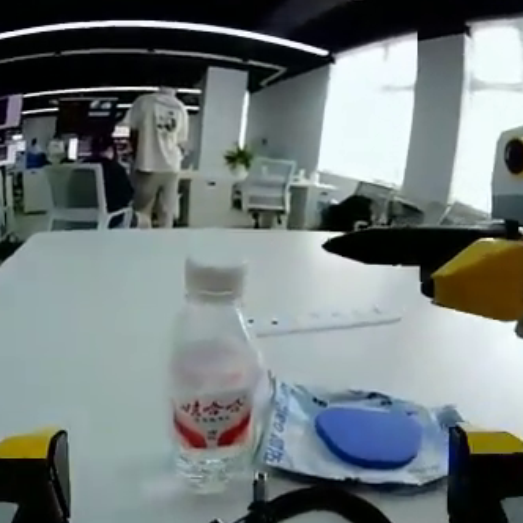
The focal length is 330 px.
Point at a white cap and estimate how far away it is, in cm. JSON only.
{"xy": [207, 278], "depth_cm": 16.0}
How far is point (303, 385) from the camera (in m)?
0.359
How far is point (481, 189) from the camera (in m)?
2.146
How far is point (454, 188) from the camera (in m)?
2.379
